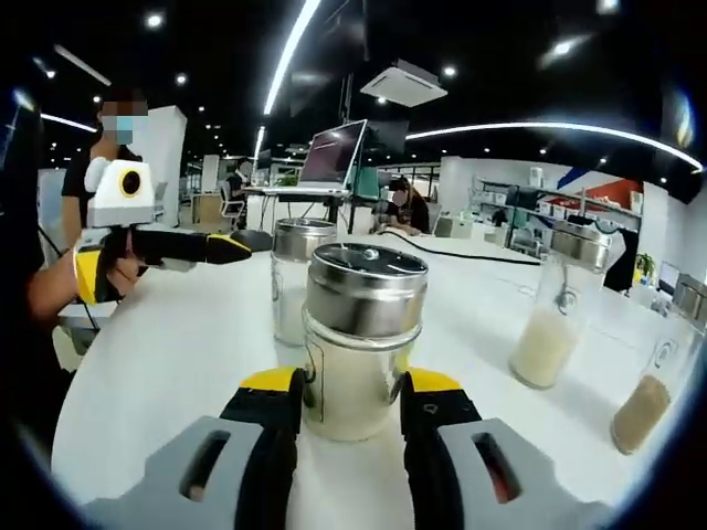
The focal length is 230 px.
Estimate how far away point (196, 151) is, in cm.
484.7
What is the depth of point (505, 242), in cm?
357.9
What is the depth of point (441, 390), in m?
0.078
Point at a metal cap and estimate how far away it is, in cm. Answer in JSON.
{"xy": [367, 289], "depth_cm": 7.1}
